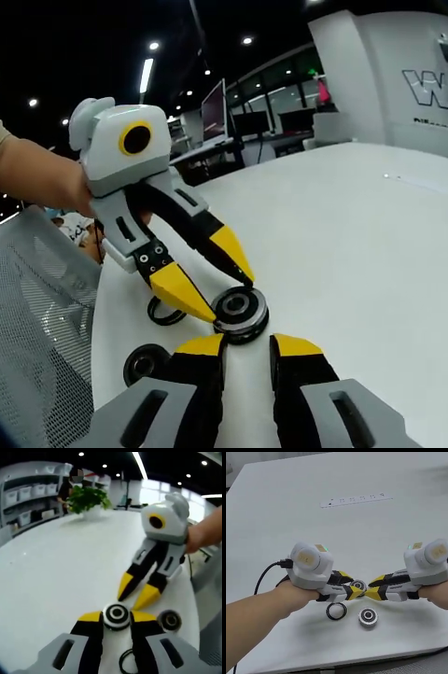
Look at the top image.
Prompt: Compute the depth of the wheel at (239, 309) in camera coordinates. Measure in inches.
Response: 4.9

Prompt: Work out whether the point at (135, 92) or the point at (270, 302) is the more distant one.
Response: point at (135, 92)

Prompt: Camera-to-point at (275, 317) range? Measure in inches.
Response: 5.1

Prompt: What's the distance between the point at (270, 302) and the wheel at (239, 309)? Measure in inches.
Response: 1.4

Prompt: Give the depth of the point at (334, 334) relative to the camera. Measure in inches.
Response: 3.9

